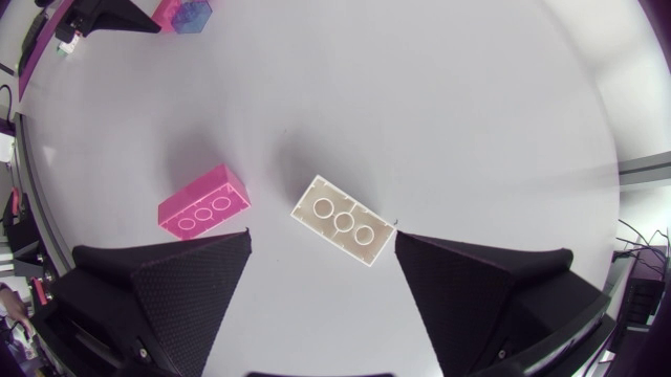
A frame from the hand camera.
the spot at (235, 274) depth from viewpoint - 3.7 inches.
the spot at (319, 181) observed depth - 6.0 inches.
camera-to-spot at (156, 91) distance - 6.9 inches.
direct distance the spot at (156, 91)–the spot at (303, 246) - 7.7 inches.
